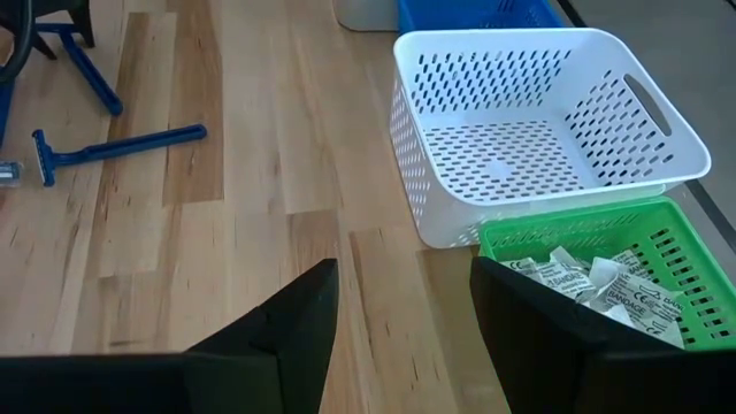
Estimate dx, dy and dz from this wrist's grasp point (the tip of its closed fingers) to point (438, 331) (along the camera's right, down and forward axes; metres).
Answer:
(0.033, 0.066, 0.143)

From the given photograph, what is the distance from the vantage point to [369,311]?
0.832 feet

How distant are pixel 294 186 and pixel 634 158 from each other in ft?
0.889

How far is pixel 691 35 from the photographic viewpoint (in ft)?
6.986

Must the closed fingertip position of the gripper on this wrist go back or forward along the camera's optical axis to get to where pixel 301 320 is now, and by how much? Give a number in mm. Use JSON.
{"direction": "back", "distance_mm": 41}

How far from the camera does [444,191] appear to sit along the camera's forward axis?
20.8 centimetres

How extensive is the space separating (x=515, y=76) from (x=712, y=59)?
2.534 metres

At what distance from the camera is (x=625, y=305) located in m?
0.251

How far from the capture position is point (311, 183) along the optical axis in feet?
0.977

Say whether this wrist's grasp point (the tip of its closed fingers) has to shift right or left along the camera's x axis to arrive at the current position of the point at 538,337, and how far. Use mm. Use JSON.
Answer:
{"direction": "right", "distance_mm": 21}

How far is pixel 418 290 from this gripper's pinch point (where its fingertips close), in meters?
0.162

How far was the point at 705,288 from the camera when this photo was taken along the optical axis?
0.244 m

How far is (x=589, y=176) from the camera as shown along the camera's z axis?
1.089 ft

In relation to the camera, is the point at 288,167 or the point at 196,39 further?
the point at 196,39

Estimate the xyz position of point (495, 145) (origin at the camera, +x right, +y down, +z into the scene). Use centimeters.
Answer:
(10.9, -5.6, 33.8)

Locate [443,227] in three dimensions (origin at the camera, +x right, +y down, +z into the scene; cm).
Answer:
(4.5, 1.3, 24.4)

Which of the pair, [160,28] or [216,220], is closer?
[216,220]

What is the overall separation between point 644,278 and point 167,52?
43.7cm

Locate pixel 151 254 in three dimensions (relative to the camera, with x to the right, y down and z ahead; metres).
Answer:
(-0.153, 0.033, 0.253)

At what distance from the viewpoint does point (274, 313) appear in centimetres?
7.0

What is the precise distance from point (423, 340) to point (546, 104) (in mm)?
257

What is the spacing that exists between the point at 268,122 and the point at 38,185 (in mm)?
172

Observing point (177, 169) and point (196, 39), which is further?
point (196, 39)

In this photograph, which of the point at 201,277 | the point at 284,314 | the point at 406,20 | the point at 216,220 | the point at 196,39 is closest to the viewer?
the point at 284,314

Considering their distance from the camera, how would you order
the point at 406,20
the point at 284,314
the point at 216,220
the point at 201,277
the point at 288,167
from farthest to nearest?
the point at 406,20 > the point at 288,167 > the point at 216,220 > the point at 201,277 > the point at 284,314

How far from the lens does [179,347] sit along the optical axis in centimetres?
22.7

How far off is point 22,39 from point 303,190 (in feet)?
0.763
